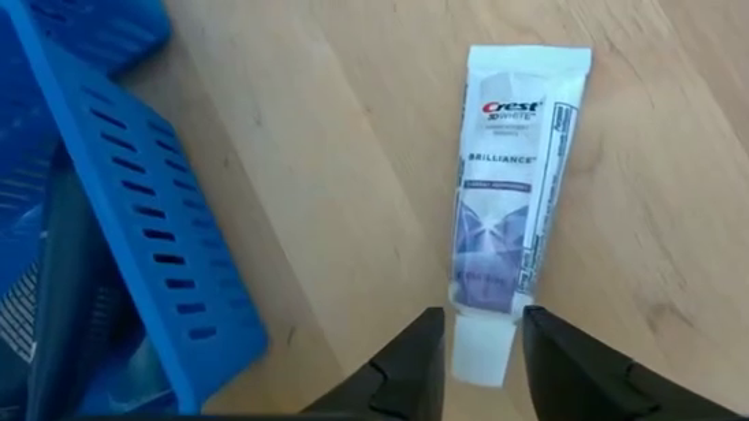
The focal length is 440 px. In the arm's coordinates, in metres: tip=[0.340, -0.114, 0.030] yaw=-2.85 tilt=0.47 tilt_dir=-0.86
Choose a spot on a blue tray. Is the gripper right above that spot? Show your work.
Blue tray: at (144, 260)
Going straight down, the gripper lands at: (486, 319)
Error right in the picture: about -0.075 m
Error up in the picture: about 0.015 m
Picture right, in the arm's axes = (cos(yaw), sin(yaw)) = (cos(-2.85), sin(-2.85)) = (-0.958, -0.287)
Picture up, in the arm's axes = (-sin(yaw), cos(yaw)) = (0.287, -0.958)
Move = error right * picture right + error up * picture up = -0.075 * (-0.958, -0.287) + 0.015 * (0.287, -0.958) = (0.076, 0.007) m
New position = tip + move = (0.340, -0.114) + (0.076, 0.007) = (0.416, -0.107) m
Distance to move = sqrt(0.076^2 + 0.007^2) = 0.076 m
Lined up (within 0.02 m)? 0.076 >= 0.02, so no
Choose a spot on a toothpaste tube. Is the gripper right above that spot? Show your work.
Toothpaste tube: at (509, 194)
Going straight down, the gripper lands at: (486, 319)
Error right in the picture: about 0.006 m
Error up in the picture: about 0.035 m
Picture right, in the arm's axes = (cos(yaw), sin(yaw)) = (cos(-2.85), sin(-2.85)) = (-0.958, -0.287)
Picture up, in the arm's axes = (-sin(yaw), cos(yaw)) = (0.287, -0.958)
Move = error right * picture right + error up * picture up = 0.006 * (-0.958, -0.287) + 0.035 * (0.287, -0.958) = (0.004, -0.035) m
New position = tip + move = (0.340, -0.114) + (0.004, -0.035) = (0.344, -0.149) m
Distance to move = sqrt(0.004^2 + (-0.035)^2) = 0.035 m
Lined up (within 0.02 m)? 0.035 >= 0.02, so no
